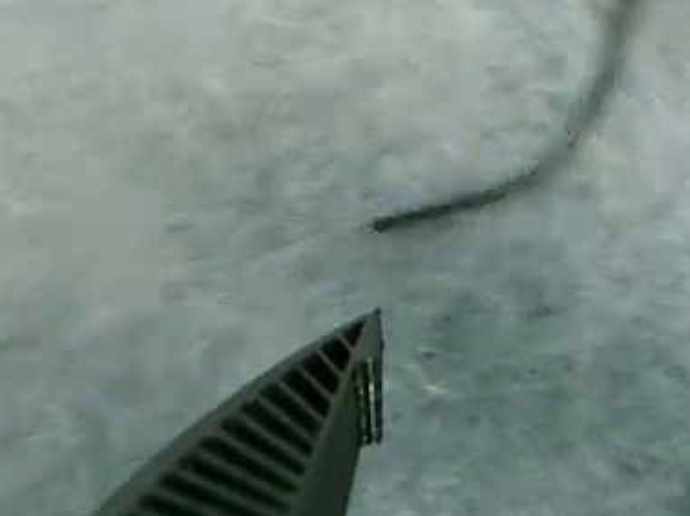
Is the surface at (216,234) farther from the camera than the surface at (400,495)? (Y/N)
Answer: Y
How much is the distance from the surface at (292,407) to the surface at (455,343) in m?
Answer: ~0.111 m
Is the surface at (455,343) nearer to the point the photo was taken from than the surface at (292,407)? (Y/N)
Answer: N
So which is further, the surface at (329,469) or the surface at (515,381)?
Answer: Looks like the surface at (515,381).
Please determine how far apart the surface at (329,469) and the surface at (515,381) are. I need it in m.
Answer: Somewhere around 0.110 m.
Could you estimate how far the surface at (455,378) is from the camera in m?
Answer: I'd estimate 0.214 m.
